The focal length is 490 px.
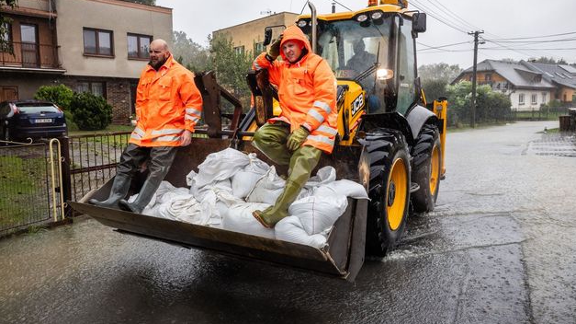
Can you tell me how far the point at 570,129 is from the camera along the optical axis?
2442 cm

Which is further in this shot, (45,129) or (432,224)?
(45,129)

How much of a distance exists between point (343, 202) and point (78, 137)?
4.39 metres

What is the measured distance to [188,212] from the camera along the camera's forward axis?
396 cm

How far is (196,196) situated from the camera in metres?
4.30

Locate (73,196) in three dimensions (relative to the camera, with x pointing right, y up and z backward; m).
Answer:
(-2.94, -0.47, -6.56)

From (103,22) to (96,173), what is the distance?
66.4ft

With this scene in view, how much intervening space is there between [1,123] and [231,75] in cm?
1354

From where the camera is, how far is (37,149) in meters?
5.99

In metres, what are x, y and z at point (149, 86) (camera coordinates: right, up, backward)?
(-1.35, 0.73, -4.65)

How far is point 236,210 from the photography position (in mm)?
3728

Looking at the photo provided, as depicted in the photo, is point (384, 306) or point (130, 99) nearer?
point (384, 306)

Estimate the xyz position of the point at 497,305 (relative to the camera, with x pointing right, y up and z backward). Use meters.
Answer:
(1.62, -1.11, -3.85)

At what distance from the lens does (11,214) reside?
6.19 metres

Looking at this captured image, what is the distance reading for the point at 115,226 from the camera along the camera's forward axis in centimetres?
424

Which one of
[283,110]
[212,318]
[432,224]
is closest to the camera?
[212,318]

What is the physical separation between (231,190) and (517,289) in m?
2.55

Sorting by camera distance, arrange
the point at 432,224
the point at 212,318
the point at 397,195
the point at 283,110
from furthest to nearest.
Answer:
the point at 432,224 > the point at 397,195 > the point at 283,110 > the point at 212,318

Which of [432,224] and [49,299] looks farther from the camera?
[432,224]

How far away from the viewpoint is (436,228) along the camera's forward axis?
19.7 ft

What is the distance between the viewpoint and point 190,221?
3890 millimetres

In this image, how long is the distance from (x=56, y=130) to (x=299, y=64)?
40.2 ft

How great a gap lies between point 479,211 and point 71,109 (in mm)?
17031
